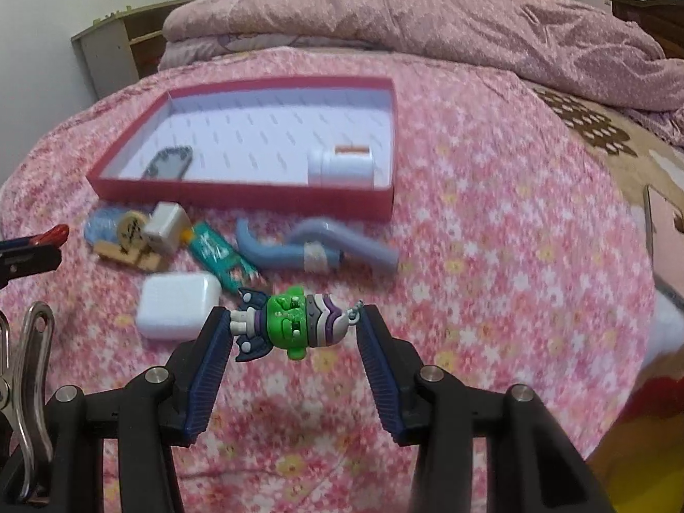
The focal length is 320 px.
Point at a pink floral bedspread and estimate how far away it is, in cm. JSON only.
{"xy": [524, 277], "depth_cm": 15.8}
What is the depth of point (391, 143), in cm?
26.5
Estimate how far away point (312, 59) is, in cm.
53.1
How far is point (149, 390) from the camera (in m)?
0.066
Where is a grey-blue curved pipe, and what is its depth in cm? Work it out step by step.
Location: (335, 235)
Edge pixels: (293, 227), (399, 256)
Size in pixels = sqrt((399 - 293)^2 + (256 - 227)^2) = 110 px
Physical size: about 6.6 cm
Distance from the camera = focal length * physical size / size in pixels = 320 * 6.6 / 110 = 19.2 cm
